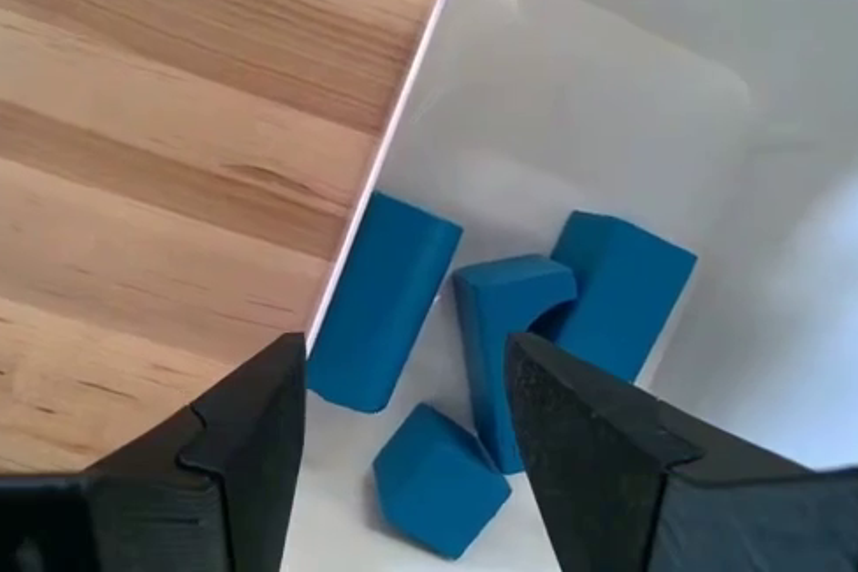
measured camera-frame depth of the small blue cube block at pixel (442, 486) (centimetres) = 17.4
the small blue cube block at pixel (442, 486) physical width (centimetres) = 4.0
